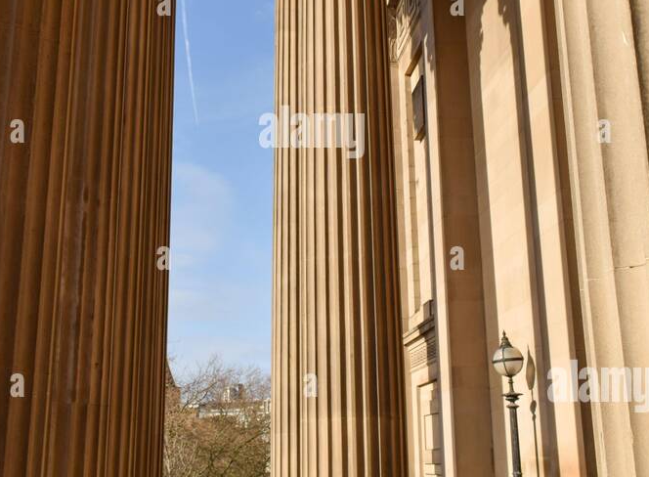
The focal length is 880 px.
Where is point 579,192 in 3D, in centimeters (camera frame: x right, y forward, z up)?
(201, 702, 37)

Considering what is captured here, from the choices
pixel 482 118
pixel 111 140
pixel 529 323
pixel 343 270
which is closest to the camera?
pixel 111 140

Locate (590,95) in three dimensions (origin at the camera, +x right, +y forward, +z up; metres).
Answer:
(2.03, 6.72, 1.09)

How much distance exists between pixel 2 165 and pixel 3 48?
3.24 feet

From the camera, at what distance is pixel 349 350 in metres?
16.4

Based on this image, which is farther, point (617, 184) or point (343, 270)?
point (343, 270)

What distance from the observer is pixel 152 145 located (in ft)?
67.5

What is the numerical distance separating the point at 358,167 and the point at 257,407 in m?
50.0

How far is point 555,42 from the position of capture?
61.1 ft

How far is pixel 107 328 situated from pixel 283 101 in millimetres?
13925

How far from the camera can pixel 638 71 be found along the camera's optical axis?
6224 millimetres

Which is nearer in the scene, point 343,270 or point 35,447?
point 35,447

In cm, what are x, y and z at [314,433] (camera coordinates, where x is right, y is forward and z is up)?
(-19, 1613, -348)

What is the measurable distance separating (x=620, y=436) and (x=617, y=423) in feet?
0.37

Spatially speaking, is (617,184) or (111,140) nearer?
(617,184)

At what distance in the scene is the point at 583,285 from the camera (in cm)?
767

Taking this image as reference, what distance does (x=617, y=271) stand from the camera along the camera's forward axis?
6311 millimetres

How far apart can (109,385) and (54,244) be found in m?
7.13

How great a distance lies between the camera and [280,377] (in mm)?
23811

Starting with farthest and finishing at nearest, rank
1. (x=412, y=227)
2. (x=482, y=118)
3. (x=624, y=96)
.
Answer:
(x=412, y=227) > (x=482, y=118) > (x=624, y=96)

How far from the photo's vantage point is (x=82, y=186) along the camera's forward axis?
11.9m

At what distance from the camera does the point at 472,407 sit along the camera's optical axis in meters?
26.6

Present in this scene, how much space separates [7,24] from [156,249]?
1542 cm
